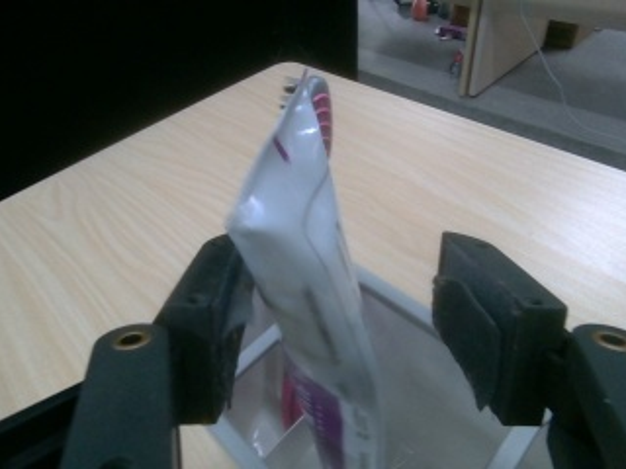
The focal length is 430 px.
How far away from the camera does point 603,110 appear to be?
151.1 cm

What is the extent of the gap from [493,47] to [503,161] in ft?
4.909

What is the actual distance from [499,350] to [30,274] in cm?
37.7

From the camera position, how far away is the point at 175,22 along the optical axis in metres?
0.600

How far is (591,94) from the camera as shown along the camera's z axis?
1592 mm

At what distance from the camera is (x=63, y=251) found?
0.358 meters

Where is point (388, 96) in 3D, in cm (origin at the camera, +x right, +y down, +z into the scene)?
(8.6, -15.7, 48.6)

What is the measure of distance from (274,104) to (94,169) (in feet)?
0.693

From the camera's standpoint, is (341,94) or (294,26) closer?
(341,94)

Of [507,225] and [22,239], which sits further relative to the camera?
[22,239]

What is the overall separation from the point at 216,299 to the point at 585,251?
0.313 metres

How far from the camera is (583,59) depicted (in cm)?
178.2

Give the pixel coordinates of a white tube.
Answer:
(308, 264)

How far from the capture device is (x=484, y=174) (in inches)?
14.69

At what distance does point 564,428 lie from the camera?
0.221 feet

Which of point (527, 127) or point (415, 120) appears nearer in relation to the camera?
point (415, 120)

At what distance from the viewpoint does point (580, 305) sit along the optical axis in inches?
10.81

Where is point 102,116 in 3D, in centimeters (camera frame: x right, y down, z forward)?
(-28.2, -15.9, 56.2)
